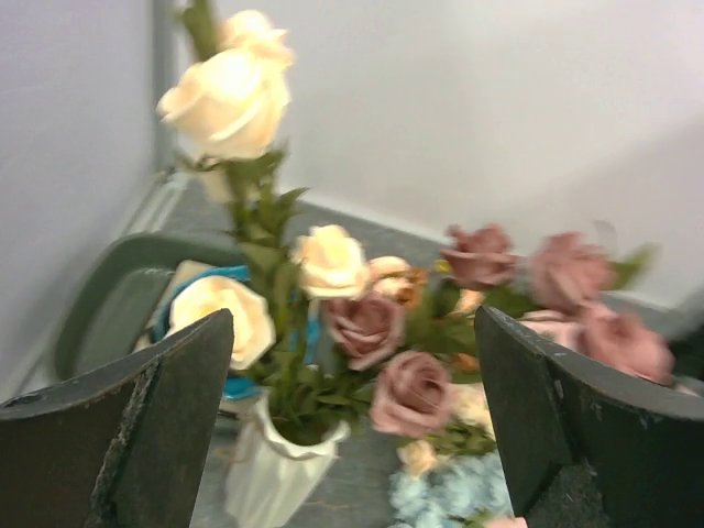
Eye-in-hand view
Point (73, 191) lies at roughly 547mm from the camera.
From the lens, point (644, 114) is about 701mm away.
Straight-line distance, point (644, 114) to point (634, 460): 818mm.
